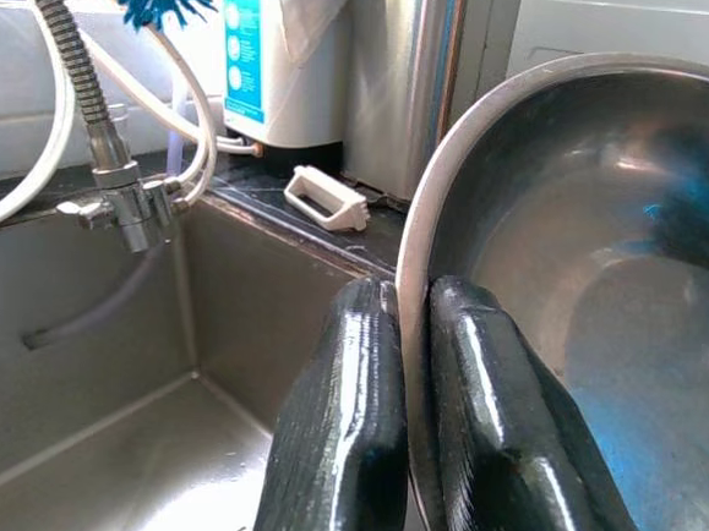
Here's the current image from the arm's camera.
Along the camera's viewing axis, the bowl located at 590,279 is 14.9 cm out.
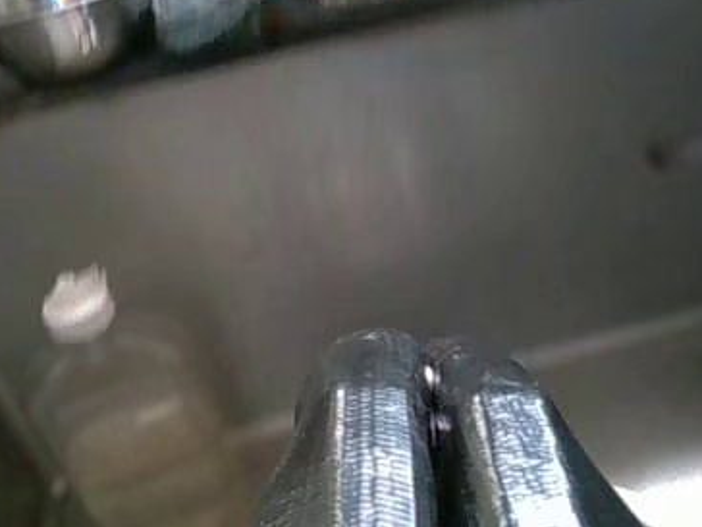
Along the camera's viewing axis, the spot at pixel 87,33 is 33.0 cm out.
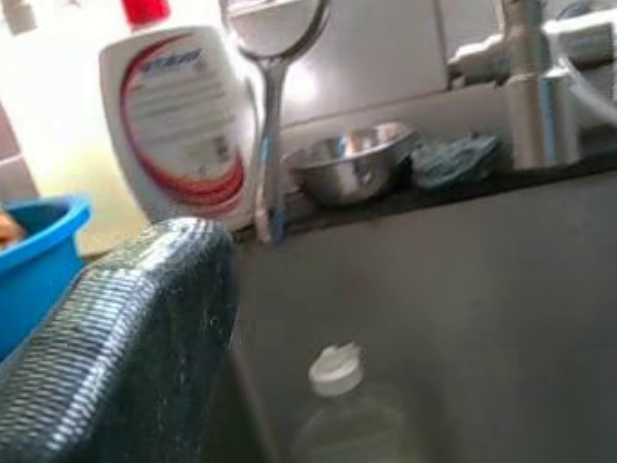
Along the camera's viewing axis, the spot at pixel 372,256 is 43.7 cm out.
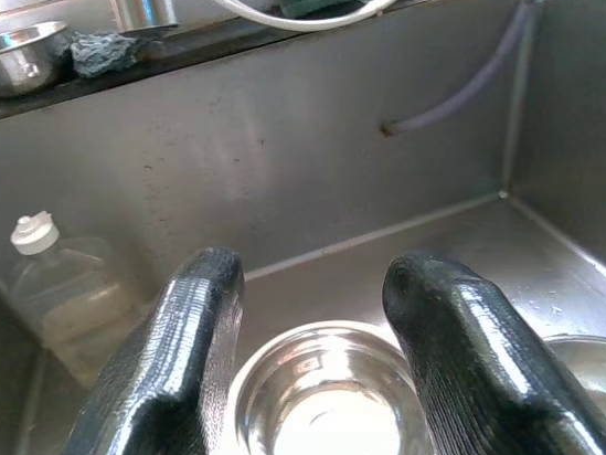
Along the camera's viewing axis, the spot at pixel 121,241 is 37.3 cm out.
